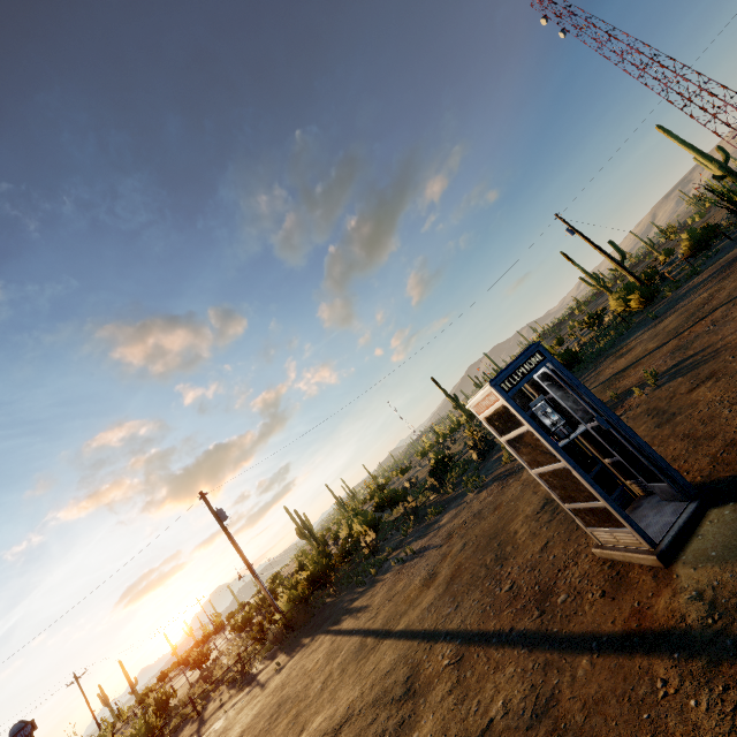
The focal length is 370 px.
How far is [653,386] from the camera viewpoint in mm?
9305

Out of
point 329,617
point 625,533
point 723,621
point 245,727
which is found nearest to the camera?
point 723,621

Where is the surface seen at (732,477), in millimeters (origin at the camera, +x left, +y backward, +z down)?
(-4354, -4402, 1300)

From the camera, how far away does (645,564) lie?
427 cm

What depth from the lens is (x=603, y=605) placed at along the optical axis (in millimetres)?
4254

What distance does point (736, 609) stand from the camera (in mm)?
3080

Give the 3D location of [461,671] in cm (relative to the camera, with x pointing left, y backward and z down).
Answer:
(-130, -518, 427)

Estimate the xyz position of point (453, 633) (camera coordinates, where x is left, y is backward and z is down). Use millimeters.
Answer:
(-1427, -6215, 4477)

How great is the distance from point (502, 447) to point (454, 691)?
43.0 ft

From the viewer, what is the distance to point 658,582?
12.9 ft

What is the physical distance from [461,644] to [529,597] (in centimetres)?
133

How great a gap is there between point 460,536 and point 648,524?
710cm

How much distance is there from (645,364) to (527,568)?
9.20 meters

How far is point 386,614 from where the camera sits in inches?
381

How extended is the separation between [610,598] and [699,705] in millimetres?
1655

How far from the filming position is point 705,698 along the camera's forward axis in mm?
2688

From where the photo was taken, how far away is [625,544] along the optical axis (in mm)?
4535

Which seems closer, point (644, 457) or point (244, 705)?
point (644, 457)

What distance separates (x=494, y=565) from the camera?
7379 mm

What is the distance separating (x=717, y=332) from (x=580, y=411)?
7.51 meters

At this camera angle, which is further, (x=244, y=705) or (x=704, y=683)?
(x=244, y=705)

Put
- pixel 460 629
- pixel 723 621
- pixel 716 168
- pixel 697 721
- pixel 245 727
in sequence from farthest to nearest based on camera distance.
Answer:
pixel 716 168
pixel 245 727
pixel 460 629
pixel 723 621
pixel 697 721

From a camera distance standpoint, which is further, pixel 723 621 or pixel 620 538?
pixel 620 538
